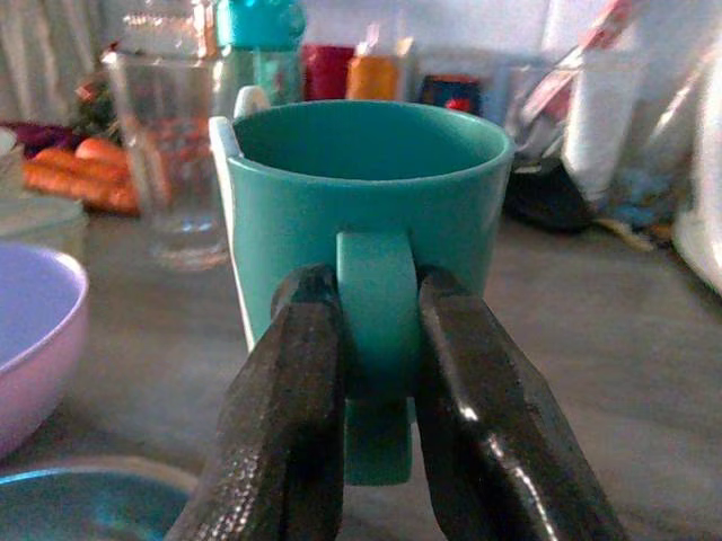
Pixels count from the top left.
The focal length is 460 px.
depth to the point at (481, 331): 68 millimetres
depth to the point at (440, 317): 72 millimetres
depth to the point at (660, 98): 455 millimetres
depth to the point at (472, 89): 520 millimetres
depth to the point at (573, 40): 512 millimetres
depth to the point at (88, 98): 613 millimetres
